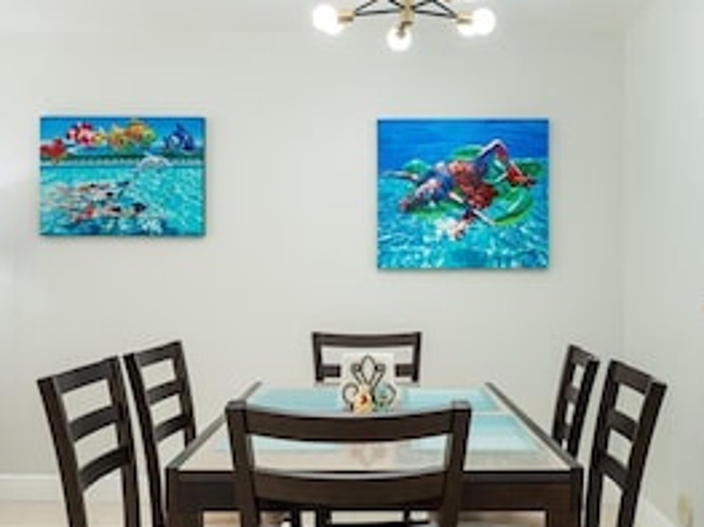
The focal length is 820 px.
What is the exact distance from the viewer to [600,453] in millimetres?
2139

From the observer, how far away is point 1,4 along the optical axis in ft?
13.3

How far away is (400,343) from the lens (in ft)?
11.6

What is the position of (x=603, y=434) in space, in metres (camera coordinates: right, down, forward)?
(0.67, 0.46, 2.13)

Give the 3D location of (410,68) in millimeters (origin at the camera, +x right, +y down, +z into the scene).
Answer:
(324, -1036, 4356)

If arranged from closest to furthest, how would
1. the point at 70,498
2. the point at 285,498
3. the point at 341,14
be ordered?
the point at 285,498
the point at 70,498
the point at 341,14

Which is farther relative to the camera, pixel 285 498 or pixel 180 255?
pixel 180 255

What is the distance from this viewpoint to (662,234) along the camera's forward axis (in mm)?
3662

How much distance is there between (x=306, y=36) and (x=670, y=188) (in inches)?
80.8

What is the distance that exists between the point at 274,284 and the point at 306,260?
0.22 m

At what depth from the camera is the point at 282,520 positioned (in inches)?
111

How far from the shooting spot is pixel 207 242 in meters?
4.44

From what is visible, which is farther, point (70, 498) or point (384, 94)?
point (384, 94)

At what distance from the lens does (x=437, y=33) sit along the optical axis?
4.27 m

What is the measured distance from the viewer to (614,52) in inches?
170

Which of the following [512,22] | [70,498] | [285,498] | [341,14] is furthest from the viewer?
[512,22]

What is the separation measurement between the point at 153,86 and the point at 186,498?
3118 mm

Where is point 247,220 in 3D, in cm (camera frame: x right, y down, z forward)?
(-55, -23, 442)

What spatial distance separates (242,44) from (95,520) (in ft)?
8.47

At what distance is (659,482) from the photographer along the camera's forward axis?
368 centimetres

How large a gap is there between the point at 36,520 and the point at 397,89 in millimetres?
2863

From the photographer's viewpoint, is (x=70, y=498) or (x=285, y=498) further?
(x=70, y=498)

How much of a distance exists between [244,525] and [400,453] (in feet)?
1.72
